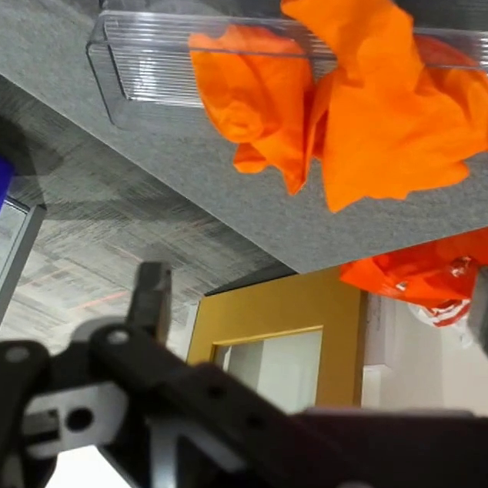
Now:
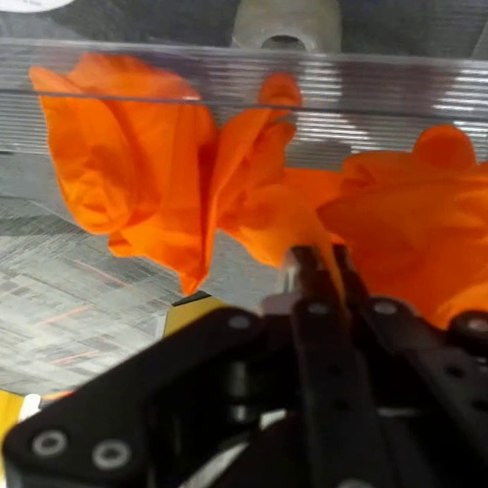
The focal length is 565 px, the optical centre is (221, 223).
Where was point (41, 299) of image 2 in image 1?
[79, 283]
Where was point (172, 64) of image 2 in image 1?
[289, 33]
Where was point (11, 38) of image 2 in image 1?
[174, 16]
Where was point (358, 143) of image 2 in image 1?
hidden
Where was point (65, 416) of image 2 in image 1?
on the gripper
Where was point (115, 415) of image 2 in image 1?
on the gripper
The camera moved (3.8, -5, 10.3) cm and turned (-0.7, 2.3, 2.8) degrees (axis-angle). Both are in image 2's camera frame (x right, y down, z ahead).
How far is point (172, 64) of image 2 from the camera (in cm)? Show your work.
Same point in image 1: (289, 33)
Lens distortion: small
Without the rotation = (289, 33) rotated by (0.7, -2.3, -2.8) degrees = (257, 23)
Parallax in x = 257 − 172 = 85 px
Pixels from centre = 257 − 221 = 36 px
Depth = (focal length × move right − pixels from centre × move ahead) / parallax = (565 × 3.8 − 36 × 10.3) / 85 = (2147 − 370.8) / 85 = 1776.2 / 85 = 20.9 cm
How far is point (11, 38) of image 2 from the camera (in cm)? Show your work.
Same point in image 1: (174, 16)
Lens distortion: small
Without the rotation = (174, 16) rotated by (0.7, -2.3, -2.8) degrees = (140, 10)
Parallax in x = 140 − 11 = 129 px
Pixels from centre = 140 − 221 = -81 px
Depth = (focal length × move right − pixels from centre × move ahead) / parallax = (565 × 3.8 − (-81) × 10.3) / 129 = (2147 − (-834.3)) / 129 = 2981.3 / 129 = 23.1 cm
